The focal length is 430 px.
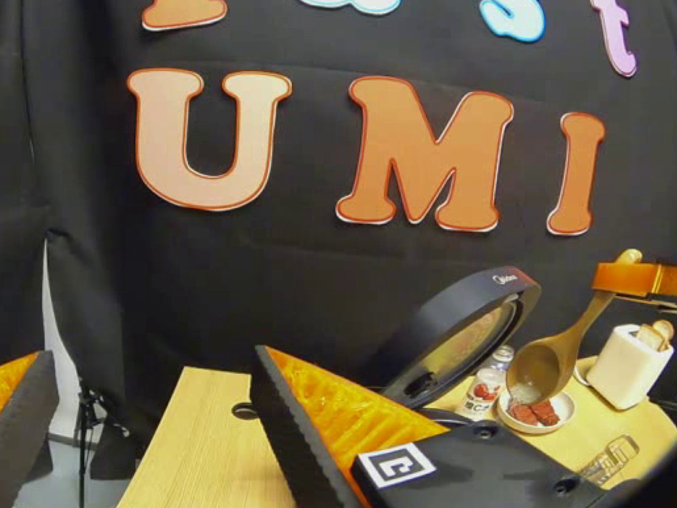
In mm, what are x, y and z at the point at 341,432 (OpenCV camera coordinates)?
(6, 56, 112)

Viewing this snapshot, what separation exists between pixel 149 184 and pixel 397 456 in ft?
2.745

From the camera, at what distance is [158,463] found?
1.768 ft

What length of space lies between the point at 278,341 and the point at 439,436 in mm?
857

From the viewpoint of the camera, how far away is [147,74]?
0.700m

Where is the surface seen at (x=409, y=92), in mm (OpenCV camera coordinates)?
(161, -334, 769)

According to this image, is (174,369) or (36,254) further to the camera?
(174,369)

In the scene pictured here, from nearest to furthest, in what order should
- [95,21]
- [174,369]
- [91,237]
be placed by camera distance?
[95,21] → [91,237] → [174,369]

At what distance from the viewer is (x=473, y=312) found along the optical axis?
36.4 cm

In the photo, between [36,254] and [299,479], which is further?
[36,254]

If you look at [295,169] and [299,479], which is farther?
[295,169]

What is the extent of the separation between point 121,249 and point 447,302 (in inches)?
31.09

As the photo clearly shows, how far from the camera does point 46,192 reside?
752 mm

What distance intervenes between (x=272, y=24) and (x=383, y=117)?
29.6cm

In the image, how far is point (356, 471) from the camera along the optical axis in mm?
89

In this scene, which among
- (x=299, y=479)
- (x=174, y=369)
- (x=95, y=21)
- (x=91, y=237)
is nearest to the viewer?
(x=299, y=479)

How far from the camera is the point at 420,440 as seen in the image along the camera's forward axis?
10.0 centimetres

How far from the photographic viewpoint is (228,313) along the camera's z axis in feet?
2.960

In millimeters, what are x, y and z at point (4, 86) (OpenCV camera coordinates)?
(-627, -368, 557)

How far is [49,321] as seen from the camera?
856mm

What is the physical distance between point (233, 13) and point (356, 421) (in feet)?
2.721

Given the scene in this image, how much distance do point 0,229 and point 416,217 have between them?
0.824 meters

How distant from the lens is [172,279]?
0.880 metres
